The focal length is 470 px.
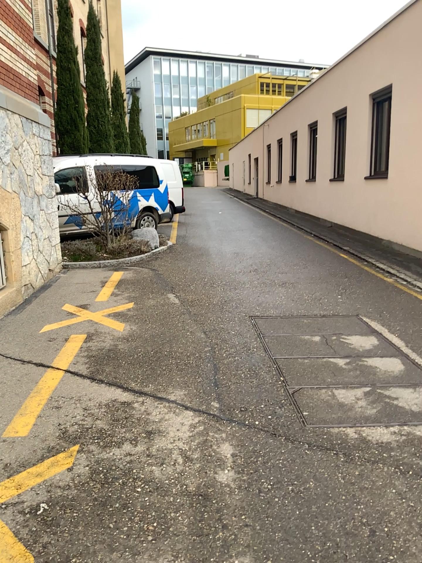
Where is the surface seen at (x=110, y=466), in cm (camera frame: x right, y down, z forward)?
(-52, 99, 243)

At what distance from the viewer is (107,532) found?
199 cm

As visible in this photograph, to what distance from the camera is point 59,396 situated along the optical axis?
3172 mm

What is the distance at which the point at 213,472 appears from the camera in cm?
239

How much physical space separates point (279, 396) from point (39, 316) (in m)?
2.80

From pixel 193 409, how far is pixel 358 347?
5.73ft

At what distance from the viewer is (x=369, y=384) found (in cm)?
339

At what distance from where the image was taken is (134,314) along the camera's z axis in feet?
16.1

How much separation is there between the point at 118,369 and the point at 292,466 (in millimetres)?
1650

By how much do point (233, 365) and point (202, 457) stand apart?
1.27 m

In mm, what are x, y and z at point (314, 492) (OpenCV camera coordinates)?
(500, 1043, 2248)

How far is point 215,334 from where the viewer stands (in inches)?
173

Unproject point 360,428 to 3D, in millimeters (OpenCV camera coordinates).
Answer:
(908, 926, 2826)

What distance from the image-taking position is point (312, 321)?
473 centimetres

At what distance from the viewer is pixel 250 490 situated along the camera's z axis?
226 centimetres

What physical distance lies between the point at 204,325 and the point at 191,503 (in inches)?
99.4

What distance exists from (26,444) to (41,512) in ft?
1.89

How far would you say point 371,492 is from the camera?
2.26 metres
